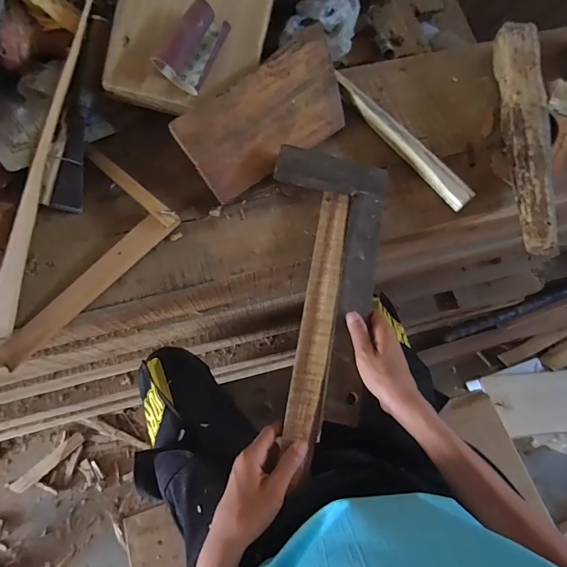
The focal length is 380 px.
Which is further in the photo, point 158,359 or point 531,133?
point 158,359

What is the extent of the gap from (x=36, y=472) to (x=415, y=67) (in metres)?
1.211

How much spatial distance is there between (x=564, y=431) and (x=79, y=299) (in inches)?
44.64

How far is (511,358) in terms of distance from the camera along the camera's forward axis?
39.60 inches

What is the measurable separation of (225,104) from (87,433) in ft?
2.968

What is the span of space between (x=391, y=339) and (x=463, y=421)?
252 mm

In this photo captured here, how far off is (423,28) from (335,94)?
45.4 centimetres

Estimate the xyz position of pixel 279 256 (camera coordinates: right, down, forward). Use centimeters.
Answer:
(-0.5, -3.4, 48.6)

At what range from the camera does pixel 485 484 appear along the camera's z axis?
0.328m

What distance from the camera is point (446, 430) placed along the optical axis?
0.354 metres

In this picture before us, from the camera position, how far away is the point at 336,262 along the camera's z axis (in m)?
0.459

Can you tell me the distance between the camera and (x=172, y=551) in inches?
20.01

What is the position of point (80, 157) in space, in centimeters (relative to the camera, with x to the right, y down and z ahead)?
(-26.8, -16.6, 50.3)

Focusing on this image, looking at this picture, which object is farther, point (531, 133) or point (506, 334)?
point (506, 334)

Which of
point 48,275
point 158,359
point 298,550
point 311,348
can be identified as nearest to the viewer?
point 298,550

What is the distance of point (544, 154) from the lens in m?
0.479

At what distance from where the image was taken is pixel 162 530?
51.8 centimetres

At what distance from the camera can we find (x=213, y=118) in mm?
488

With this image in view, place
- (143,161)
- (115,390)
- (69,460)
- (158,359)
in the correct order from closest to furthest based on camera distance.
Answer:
(143,161) → (158,359) → (115,390) → (69,460)

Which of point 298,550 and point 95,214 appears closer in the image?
point 298,550

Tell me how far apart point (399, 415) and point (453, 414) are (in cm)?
23.8

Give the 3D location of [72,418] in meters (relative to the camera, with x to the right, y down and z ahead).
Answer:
(-0.498, 0.319, 0.900)

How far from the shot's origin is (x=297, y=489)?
369mm
